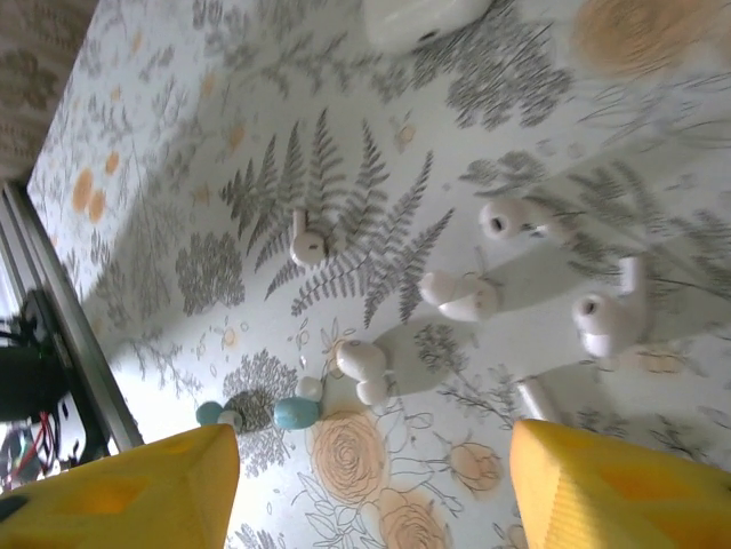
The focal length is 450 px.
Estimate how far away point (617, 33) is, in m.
0.15
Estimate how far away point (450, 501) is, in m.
0.16
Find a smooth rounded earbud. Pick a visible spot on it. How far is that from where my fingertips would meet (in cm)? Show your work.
Where the fingertips would meet: at (374, 444), depth ≈ 9.3 cm
Smooth rounded earbud: at (465, 300), depth ≈ 15.5 cm
Forward = object depth − fingertip depth = 15.5 − 9.3 = 6.2 cm
Right of the fingertips ≈ 3.2 cm
Down from the fingertips ≈ -2.7 cm
Straight-line distance = √(forward² + right² + down²) = √(6.2² + 3.2² + (-2.7)²) = 7.5 cm
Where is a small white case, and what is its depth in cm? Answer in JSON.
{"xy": [400, 25], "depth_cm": 18.5}
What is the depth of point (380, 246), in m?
0.20
